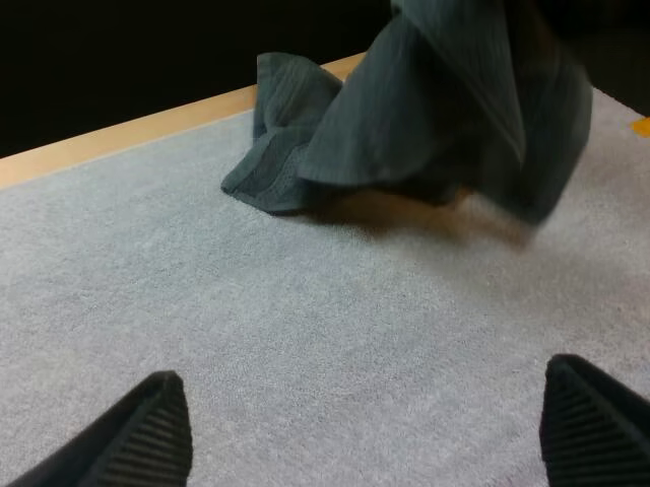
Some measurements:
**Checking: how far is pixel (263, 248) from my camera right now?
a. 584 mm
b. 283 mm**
a. 584 mm

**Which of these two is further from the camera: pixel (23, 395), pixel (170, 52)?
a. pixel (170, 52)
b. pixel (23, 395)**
a. pixel (170, 52)

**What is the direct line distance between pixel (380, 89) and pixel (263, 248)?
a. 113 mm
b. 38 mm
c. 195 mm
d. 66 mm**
c. 195 mm

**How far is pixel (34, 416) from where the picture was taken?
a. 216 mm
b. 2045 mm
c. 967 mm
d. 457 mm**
d. 457 mm

